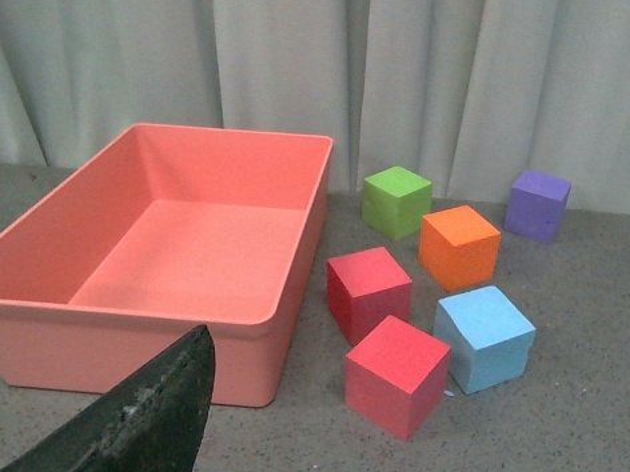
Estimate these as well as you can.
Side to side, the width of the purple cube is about six centimetres.
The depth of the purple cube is sixty-three centimetres.
